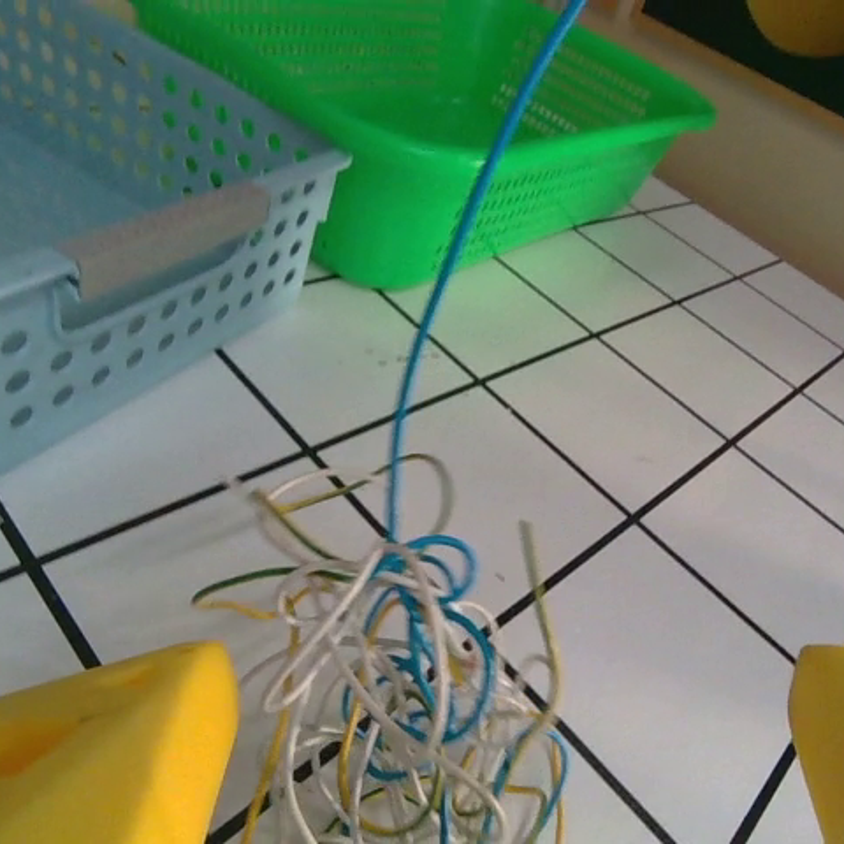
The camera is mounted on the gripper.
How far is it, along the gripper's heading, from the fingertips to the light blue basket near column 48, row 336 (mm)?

127

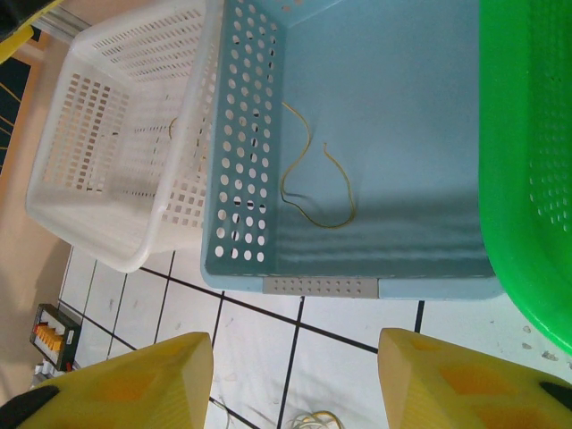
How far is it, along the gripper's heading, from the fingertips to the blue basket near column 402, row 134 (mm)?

209

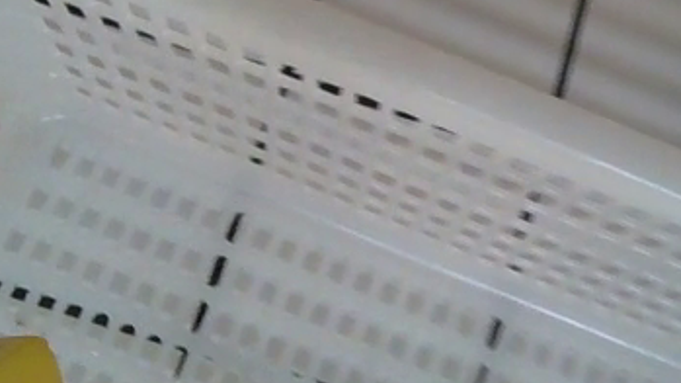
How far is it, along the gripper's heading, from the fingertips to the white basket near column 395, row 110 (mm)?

103

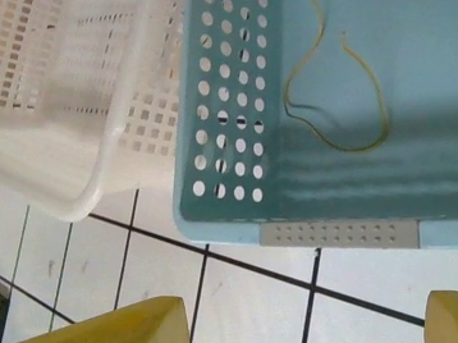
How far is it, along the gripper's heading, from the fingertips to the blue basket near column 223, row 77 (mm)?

224

